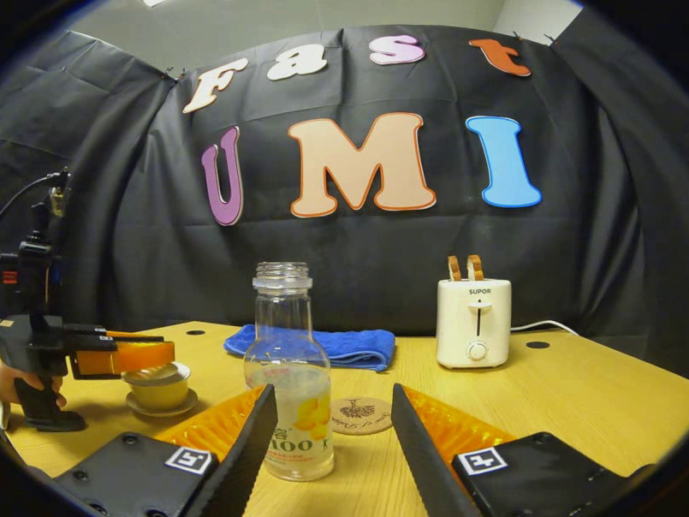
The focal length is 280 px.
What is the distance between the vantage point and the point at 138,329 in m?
0.707

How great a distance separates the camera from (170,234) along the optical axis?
0.727 metres

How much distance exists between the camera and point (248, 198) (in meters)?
0.687

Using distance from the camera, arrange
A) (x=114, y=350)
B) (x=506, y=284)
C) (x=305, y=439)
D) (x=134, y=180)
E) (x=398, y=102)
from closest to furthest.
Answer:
1. (x=305, y=439)
2. (x=114, y=350)
3. (x=506, y=284)
4. (x=398, y=102)
5. (x=134, y=180)

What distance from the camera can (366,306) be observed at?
0.611 m

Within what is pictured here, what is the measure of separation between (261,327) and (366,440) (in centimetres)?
17.0

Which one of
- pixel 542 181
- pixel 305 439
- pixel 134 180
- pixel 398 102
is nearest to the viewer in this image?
pixel 305 439

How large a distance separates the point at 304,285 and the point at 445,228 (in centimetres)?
47.9

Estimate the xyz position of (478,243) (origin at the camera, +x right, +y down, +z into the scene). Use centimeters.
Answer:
(29.0, -3.9, 54.6)

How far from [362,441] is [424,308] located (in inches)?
16.42

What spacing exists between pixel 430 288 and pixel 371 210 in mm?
235

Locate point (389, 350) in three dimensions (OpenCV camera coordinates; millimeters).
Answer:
(74, 172, 429)

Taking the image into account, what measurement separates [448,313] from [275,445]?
319 mm

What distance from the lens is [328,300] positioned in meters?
0.632

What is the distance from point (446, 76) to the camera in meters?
0.557

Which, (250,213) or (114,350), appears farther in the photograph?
(250,213)

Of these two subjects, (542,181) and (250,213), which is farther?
(250,213)

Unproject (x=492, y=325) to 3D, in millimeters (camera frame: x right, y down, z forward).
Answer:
(216, 108, 350)

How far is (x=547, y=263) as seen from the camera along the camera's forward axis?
50.1 centimetres

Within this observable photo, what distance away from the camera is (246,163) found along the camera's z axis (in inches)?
27.25

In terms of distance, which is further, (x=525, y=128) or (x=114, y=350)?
(x=525, y=128)

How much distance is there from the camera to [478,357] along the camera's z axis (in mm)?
345

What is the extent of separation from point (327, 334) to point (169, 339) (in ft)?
1.259
